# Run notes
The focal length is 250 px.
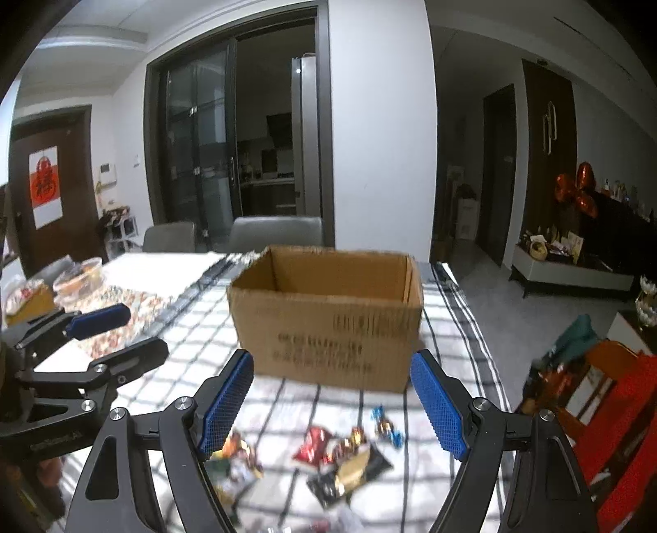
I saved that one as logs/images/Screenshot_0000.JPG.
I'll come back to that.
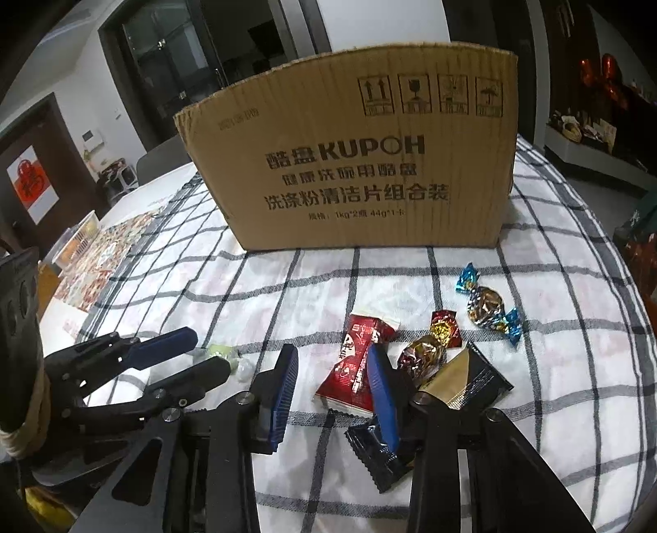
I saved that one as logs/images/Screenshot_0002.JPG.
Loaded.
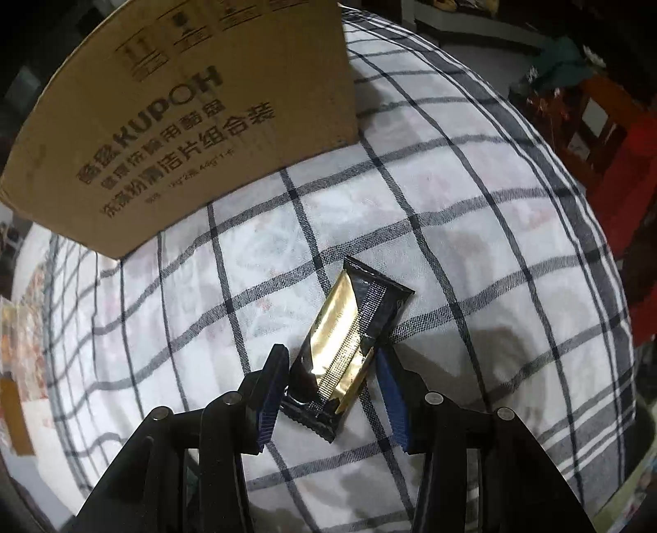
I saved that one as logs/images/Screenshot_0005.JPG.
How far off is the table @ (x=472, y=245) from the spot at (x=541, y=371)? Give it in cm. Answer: 8.9 centimetres
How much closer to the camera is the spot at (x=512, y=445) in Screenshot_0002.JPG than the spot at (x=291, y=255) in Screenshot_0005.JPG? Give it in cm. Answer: 9.6 centimetres
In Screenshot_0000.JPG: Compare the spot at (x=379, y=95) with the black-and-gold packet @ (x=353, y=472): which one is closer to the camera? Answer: The black-and-gold packet @ (x=353, y=472)
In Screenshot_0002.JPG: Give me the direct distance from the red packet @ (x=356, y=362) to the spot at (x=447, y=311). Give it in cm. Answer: 6.2 centimetres
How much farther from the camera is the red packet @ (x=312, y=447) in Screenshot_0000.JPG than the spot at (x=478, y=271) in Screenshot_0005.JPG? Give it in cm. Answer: 11.1 centimetres
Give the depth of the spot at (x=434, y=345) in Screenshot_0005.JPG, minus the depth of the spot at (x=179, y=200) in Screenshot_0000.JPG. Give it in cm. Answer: -160.2 centimetres
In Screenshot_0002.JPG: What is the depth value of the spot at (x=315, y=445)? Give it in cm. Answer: 11.9 centimetres
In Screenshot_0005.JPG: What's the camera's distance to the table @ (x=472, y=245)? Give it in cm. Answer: 12.9 centimetres
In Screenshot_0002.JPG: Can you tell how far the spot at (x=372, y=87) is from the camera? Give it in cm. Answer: 10.4 centimetres
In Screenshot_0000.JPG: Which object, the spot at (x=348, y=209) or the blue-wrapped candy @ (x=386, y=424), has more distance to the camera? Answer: The spot at (x=348, y=209)
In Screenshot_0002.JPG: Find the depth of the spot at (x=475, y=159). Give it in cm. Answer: 12.2 centimetres
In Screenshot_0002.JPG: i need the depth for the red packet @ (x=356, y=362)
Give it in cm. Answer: 12.9 centimetres
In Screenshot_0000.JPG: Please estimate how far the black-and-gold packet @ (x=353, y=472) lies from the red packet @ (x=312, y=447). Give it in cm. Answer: 5.4 centimetres
